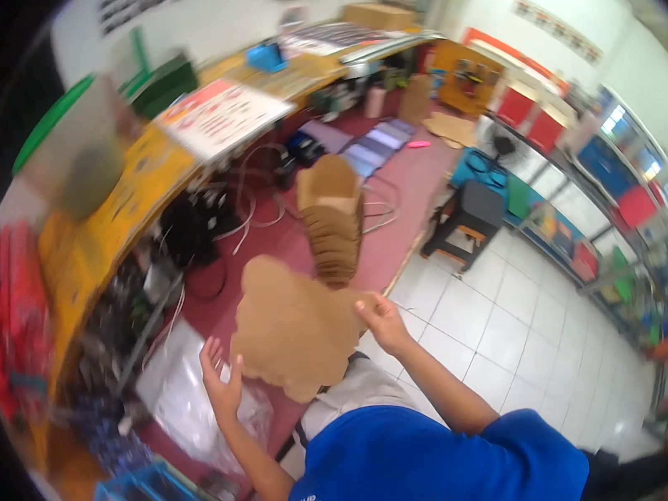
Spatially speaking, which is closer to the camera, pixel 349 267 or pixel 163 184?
pixel 163 184

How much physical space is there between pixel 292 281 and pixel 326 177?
0.628 feet

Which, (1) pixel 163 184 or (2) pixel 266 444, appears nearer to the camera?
(1) pixel 163 184

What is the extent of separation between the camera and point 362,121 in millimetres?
1122

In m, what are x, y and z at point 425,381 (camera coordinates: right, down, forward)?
(0.158, 0.231, 0.391)

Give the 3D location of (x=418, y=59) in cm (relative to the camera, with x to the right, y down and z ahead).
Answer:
(44.8, -112.1, 112.7)

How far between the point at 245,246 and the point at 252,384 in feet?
1.37

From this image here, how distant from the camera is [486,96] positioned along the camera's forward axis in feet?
3.58

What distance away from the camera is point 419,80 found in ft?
3.15

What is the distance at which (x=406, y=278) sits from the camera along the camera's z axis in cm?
156.6

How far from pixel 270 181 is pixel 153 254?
19.35 inches

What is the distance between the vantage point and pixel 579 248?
1.44 meters

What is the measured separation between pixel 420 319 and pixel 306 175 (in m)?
1.32

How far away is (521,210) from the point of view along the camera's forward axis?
1.63 meters

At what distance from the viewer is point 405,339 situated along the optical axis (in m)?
0.41

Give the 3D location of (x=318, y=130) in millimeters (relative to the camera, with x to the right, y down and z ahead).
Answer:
(-74, -506, 1002)

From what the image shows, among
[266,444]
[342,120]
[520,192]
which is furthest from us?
[520,192]

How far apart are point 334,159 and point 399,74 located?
115.0 centimetres

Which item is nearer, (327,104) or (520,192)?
(327,104)

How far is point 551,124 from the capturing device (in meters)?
0.96

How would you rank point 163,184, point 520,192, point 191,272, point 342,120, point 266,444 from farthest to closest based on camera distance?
point 520,192
point 342,120
point 191,272
point 266,444
point 163,184

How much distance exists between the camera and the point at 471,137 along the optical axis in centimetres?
111.9

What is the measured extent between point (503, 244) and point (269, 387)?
1.78 m
